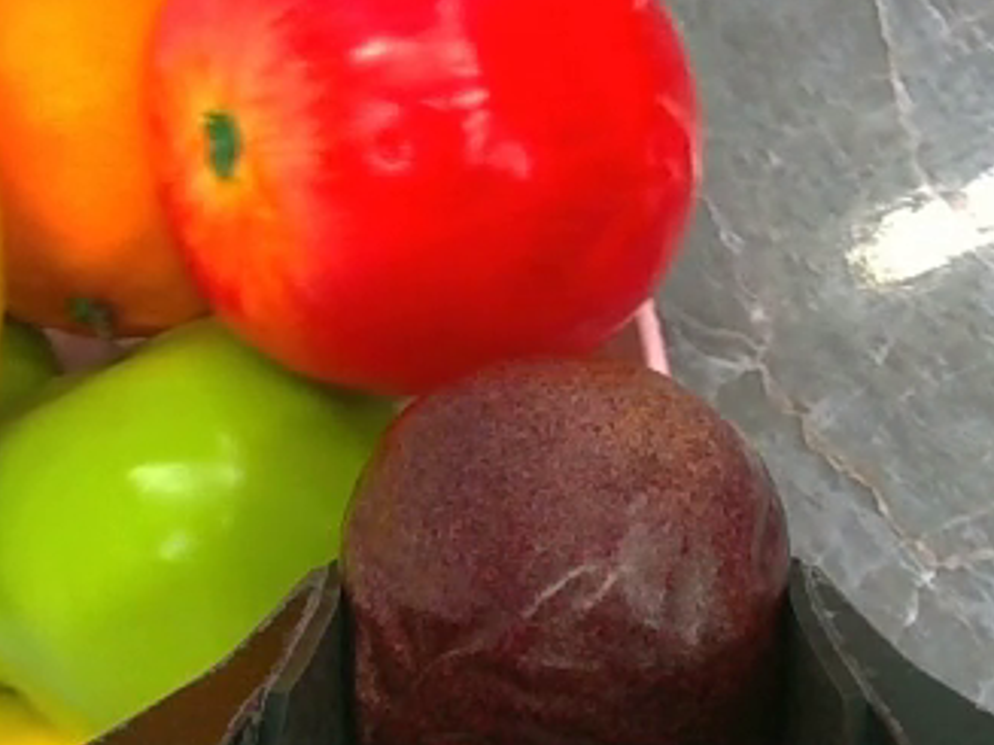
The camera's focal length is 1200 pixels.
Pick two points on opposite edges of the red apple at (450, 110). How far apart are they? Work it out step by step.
Real span ≈ 7.7 cm
Opposite edges: (165, 178), (685, 55)
Span in the image = √((685 - 165)² + (178 - 55)²) = 534 px
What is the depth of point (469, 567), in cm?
12.3
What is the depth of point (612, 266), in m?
0.172
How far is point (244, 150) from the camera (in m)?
0.155
